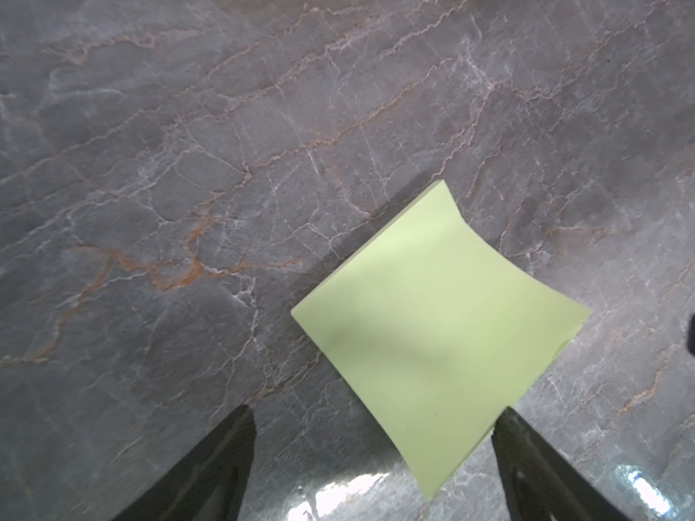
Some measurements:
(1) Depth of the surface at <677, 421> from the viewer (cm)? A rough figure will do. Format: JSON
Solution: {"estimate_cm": 13}
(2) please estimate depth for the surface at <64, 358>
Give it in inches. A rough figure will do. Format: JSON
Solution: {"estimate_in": 4}
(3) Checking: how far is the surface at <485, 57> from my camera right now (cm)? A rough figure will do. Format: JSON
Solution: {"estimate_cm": 13}
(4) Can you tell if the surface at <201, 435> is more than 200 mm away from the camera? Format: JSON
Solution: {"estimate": false}
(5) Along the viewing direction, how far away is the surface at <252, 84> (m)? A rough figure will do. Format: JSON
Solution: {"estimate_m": 0.12}
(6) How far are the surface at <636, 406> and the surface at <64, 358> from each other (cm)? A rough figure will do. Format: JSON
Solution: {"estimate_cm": 24}
